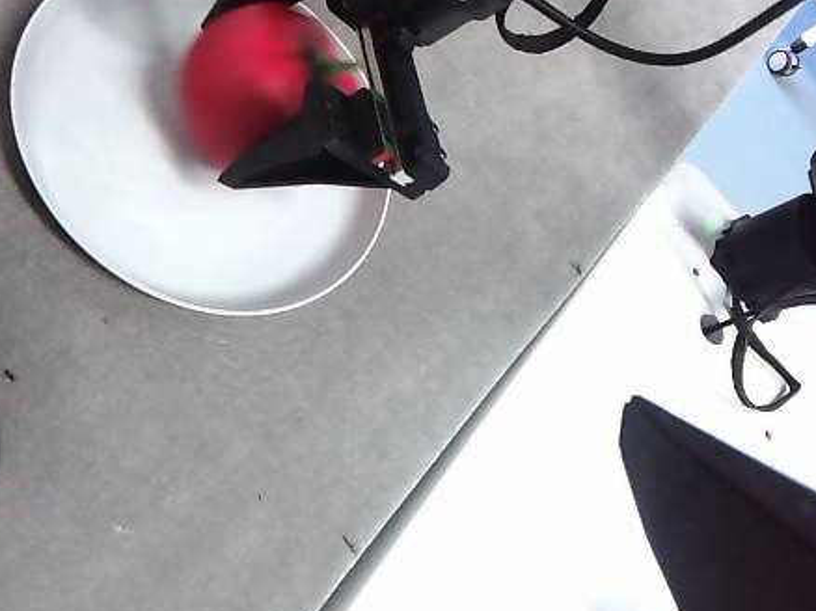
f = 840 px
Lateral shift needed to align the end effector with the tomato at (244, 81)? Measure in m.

Left 0.028 metres.

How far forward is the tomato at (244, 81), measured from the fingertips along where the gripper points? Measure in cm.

23.8 centimetres.

